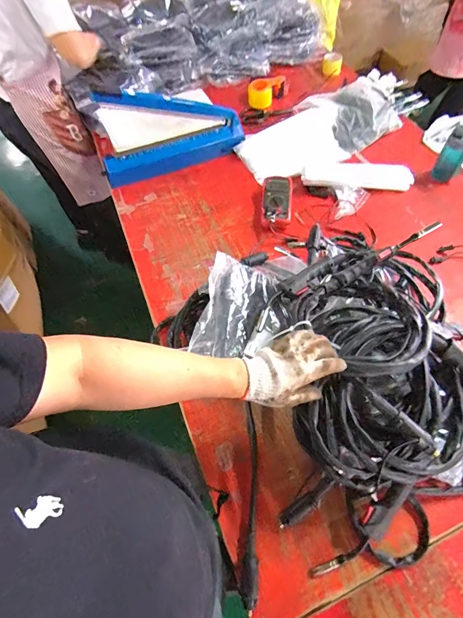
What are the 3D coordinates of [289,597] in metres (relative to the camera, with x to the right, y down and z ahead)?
(0.110, 0.545, 0.561)

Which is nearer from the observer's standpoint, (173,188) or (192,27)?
(173,188)

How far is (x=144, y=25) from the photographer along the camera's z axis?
1483 millimetres

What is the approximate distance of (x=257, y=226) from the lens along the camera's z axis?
106.3 cm

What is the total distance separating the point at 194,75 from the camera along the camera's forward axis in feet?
4.856

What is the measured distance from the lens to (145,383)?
41.7cm

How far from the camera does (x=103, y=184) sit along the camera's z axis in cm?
151.0

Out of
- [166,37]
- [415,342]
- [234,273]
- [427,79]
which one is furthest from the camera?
[427,79]

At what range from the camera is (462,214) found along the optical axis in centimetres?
100.5

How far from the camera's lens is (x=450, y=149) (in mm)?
1041

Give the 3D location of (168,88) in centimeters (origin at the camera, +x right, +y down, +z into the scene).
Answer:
(-25.1, -90.5, 145.4)

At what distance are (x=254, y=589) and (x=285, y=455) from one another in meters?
0.247

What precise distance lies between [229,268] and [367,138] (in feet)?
2.842

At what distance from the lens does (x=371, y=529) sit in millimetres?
558

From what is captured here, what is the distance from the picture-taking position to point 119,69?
1.369 meters

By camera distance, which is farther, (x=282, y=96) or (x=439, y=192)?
(x=282, y=96)

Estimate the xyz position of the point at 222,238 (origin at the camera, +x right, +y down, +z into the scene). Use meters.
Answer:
(-0.021, -0.216, 1.057)

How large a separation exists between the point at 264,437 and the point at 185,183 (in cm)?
97.9

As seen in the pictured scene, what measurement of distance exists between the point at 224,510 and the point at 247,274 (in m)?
0.528

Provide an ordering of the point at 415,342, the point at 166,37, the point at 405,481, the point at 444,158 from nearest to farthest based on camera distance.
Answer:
the point at 405,481 → the point at 415,342 → the point at 444,158 → the point at 166,37

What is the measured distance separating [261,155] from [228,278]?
0.709 m

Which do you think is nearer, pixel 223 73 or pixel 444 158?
pixel 444 158

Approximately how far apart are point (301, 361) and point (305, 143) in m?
1.051
